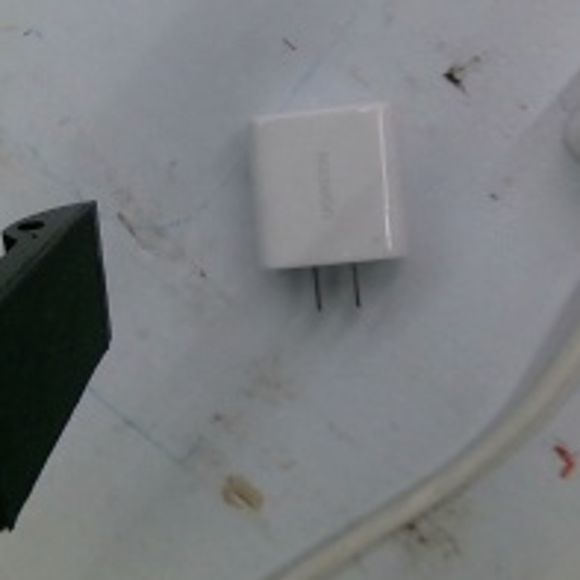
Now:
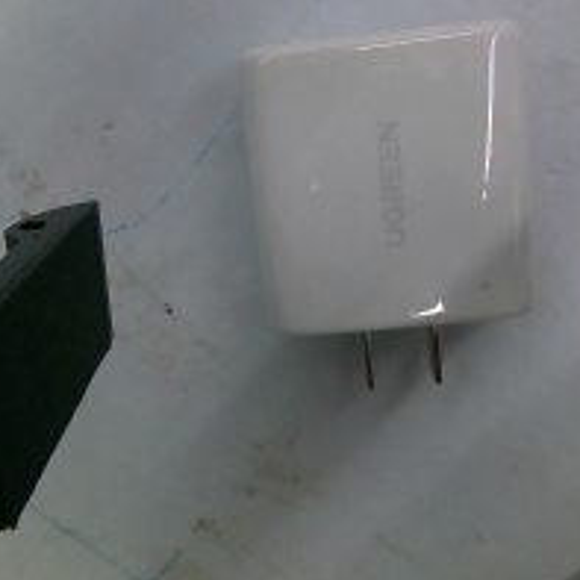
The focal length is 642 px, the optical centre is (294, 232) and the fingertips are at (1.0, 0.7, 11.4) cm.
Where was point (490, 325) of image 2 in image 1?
[395, 281]
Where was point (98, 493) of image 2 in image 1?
[151, 395]
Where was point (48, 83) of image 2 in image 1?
[138, 139]
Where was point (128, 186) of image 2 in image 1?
[182, 198]
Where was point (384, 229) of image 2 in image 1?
[321, 209]
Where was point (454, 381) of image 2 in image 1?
[376, 317]
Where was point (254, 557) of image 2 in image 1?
[251, 442]
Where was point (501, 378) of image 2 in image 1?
[404, 318]
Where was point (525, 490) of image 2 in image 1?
[423, 392]
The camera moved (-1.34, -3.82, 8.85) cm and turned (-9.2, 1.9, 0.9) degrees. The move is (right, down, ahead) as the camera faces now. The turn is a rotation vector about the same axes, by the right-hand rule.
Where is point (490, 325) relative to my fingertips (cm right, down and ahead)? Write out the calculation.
Same point in image 1: (395, 281)
Lens distortion: small
Without the rotation = (395, 281) rotated by (9.2, -1.9, -0.9) degrees = (373, 176)
Parallax in y = 176 - 325 = -149 px
Pixels from centre = 176 - 232 = -56 px
Depth = (focal length * move down - pixels from centre * move ahead) / parallax = (642 * (-3.82) - (-56) * 8.85) / (-149) = (-2452.44 - (-495.6)) / (-149) = -1956.84 / (-149) = 13.1 cm
Right of the camera = (x - centre x) * depth / focal length = (490 - 294) * 13.1 / 642 = 4.0 cm
Down from the camera = (y - centre y) * depth / focal length = (325 - 232) * 13.1 / 642 = 1.9 cm
Offset = (right, down, depth) - fingertips = (4.0, 1.9, 13.1) - (1.0, 0.7, 11.4) = (3.0, 1.2, 1.7) cm
Between the fingers? maybe
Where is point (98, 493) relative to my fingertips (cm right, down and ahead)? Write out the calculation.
Same point in image 1: (151, 395)
Lens distortion: small
Without the rotation = (151, 395) rotated by (9.2, -1.9, -0.9) degrees = (134, 292)
Parallax in y = 292 - 493 = -201 px
Pixels from centre = 292 - 232 = 60 px
Depth = (focal length * move down - pixels from centre * move ahead) / parallax = (642 * (-3.82) - 60 * 8.85) / (-201) = (-2452.44 - 531) / (-201) = -2983.44 / (-201) = 14.8 cm
Right of the camera = (x - centre x) * depth / focal length = (98 - 294) * 14.8 / 642 = -4.5 cm
Down from the camera = (y - centre y) * depth / focal length = (493 - 232) * 14.8 / 642 = 6.0 cm
Offset = (right, down, depth) - fingertips = (-4.5, 6.0, 14.8) - (1.0, 0.7, 11.4) = (-5.5, 5.3, 3.4) cm
Between the fingers? no
